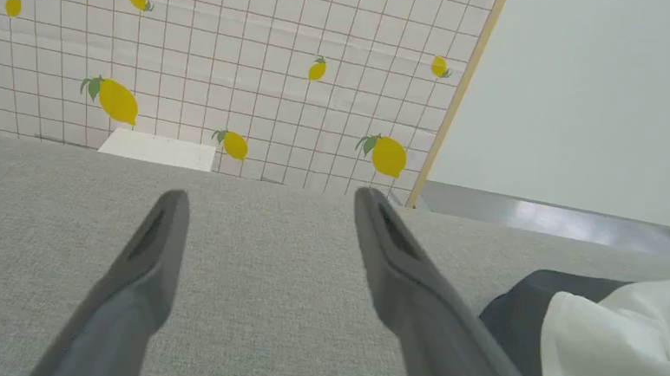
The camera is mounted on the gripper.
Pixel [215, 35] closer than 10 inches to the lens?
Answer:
No
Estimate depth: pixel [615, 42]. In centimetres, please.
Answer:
112 centimetres
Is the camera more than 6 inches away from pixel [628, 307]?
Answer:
Yes
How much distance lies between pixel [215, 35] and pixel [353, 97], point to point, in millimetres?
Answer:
304 millimetres
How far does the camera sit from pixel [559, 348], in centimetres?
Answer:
24 centimetres
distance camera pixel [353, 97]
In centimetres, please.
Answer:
89 centimetres
